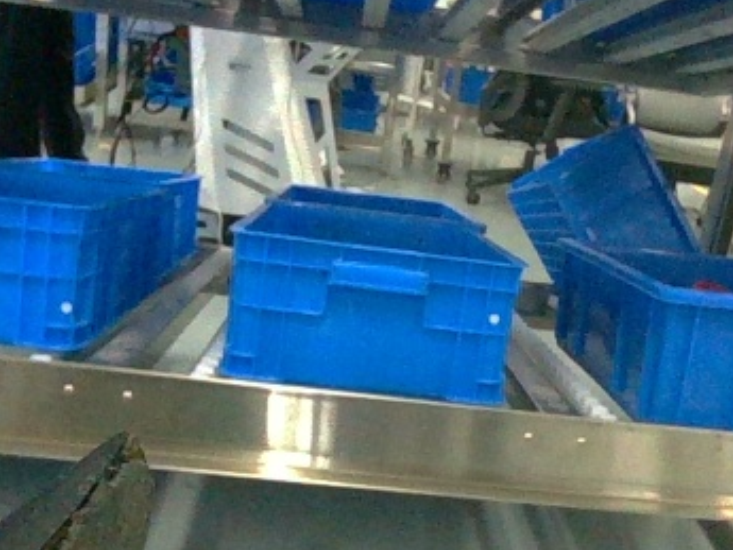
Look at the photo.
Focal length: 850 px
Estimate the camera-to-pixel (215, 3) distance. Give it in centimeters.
166.6
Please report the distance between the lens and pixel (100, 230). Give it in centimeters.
100.2
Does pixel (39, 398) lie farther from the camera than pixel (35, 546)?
Yep
